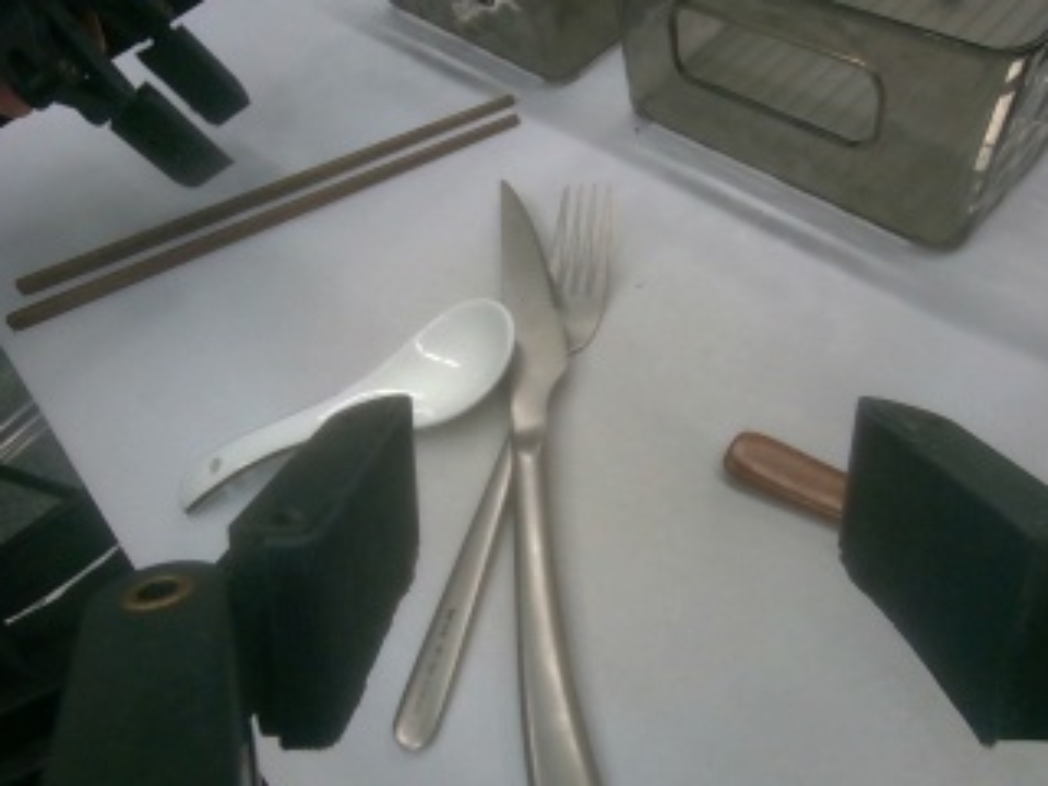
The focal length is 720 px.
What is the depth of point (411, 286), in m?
0.287
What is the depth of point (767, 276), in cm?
25.4
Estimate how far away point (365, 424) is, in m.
0.090
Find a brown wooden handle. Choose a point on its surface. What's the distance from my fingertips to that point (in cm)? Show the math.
Where the fingertips would meet: pixel (622, 435), depth ≈ 11.2 cm
Brown wooden handle: pixel (781, 476), depth ≈ 20.7 cm
Forward = object depth − fingertip depth = 20.7 − 11.2 = 9.5 cm
Right of the fingertips ≈ 5.4 cm
Down from the fingertips ≈ 1.7 cm
Total distance = √(forward² + right² + down²) = √(9.5² + 5.4² + 1.7²) = 11.1 cm
